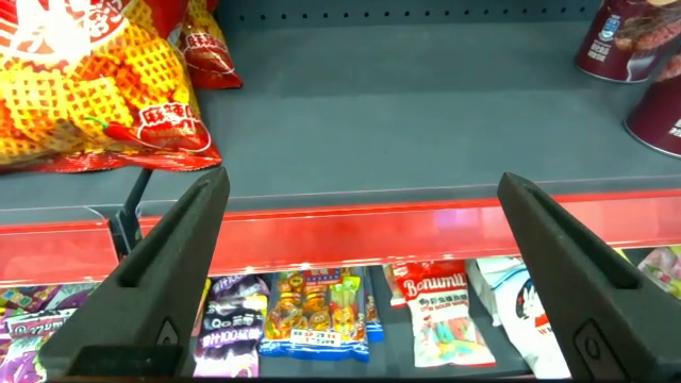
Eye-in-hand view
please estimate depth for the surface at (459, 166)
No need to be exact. 24 centimetres.
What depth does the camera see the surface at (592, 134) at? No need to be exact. 27 centimetres.
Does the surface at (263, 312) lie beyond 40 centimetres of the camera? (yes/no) Yes.
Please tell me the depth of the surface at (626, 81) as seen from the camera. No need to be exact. 33 centimetres.
